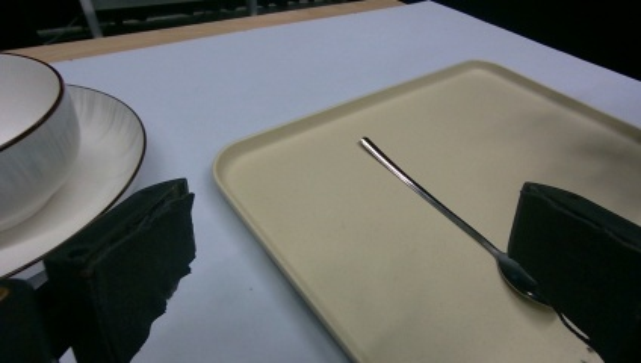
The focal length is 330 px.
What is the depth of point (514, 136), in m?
0.317
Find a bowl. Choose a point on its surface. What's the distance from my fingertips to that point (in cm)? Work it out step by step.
Where the fingertips would meet: pixel (348, 203), depth: about 11.4 cm
Bowl: pixel (41, 141), depth: about 15.4 cm
Ahead = object depth - fingertip depth = 15.4 - 11.4 = 4.0 cm
Right of the fingertips: about -14.2 cm
Down from the fingertips: about -2.7 cm
Straight-line distance = sqrt(ahead^2 + right^2 + down^2) = sqrt(4.0^2 + (-14.2)^2 + (-2.7)^2) = 15.0 cm
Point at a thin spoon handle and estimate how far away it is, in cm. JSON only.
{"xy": [371, 147], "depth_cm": 27.8}
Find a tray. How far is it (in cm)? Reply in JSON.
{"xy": [395, 277], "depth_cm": 19.2}
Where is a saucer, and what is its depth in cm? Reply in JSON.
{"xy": [99, 183], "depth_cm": 19.9}
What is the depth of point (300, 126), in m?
0.279
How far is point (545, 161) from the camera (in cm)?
29.4
